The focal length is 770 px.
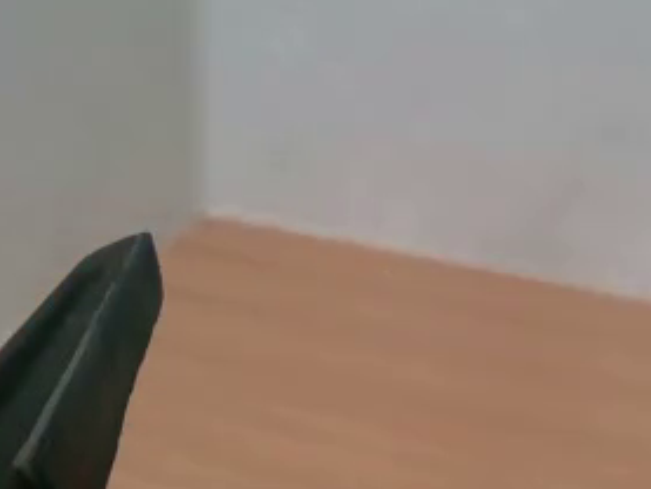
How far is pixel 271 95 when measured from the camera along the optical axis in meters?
1.05

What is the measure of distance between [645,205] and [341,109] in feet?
1.33

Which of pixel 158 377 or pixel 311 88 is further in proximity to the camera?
pixel 311 88

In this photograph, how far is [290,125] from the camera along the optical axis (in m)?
1.05

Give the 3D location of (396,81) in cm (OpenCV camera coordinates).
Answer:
(9.2, -20.6, 97.7)

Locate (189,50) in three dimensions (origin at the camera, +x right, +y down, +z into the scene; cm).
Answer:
(-17.5, -25.4, 104.3)

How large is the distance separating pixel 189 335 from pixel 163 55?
14.08 inches

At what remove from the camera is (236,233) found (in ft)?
3.66

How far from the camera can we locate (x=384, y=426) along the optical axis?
2.398 feet

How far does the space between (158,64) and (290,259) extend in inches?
11.91

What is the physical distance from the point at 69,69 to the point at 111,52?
0.07 meters

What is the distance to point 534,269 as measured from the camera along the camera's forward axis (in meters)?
1.00

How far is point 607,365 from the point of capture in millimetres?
860

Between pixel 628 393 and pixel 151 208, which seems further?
pixel 151 208

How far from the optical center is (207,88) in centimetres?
108.1

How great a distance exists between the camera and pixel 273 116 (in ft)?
3.47

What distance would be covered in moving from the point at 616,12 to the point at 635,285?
0.34m

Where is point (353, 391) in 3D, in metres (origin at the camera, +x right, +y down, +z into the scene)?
(0.031, 0.152, 0.786)

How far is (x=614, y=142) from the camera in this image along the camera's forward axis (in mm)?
904

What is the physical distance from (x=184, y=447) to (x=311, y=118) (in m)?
0.51
